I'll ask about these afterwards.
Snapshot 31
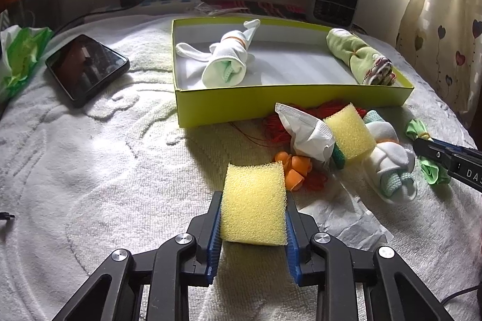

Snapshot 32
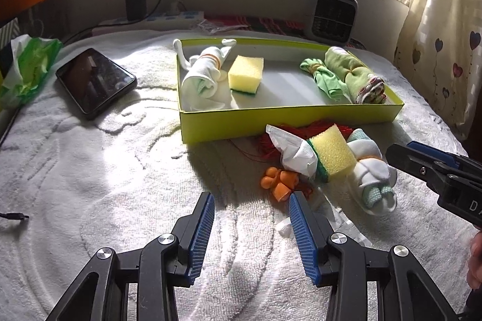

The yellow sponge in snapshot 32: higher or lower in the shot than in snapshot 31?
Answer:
higher
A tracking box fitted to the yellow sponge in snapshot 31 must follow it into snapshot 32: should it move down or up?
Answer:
up
